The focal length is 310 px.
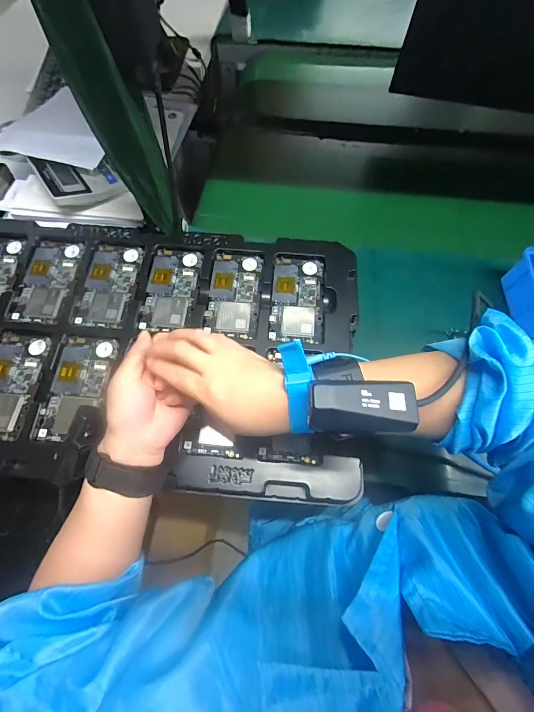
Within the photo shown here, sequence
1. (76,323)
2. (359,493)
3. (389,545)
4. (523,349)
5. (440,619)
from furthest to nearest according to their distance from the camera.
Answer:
(76,323) → (359,493) → (389,545) → (523,349) → (440,619)

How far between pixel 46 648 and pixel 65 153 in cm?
61.1

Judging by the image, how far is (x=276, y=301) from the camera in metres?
0.410

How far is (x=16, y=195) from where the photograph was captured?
514 millimetres

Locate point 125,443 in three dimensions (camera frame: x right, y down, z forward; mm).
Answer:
(-120, 74, 267)

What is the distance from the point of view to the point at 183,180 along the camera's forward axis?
662mm

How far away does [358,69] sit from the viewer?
26.93 inches

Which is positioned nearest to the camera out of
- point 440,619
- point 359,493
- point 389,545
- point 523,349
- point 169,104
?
point 440,619

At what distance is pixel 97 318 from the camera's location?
1.310ft

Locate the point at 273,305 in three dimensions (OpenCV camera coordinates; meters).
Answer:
(0.008, -0.066, 0.409)

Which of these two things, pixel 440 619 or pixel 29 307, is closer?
pixel 440 619

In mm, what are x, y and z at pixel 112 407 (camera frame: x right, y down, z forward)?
(-130, 43, 263)

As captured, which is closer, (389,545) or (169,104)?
(389,545)

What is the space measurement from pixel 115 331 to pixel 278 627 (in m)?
0.345

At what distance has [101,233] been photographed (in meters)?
0.439

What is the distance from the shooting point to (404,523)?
254 mm

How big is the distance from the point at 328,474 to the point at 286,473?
0.043 meters

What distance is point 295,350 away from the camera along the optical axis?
242 mm

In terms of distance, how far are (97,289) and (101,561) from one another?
0.312 metres

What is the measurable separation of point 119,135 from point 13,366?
11.54 inches

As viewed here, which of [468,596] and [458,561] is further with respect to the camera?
[458,561]

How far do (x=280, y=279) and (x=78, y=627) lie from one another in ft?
1.289

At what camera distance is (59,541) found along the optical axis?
263 mm
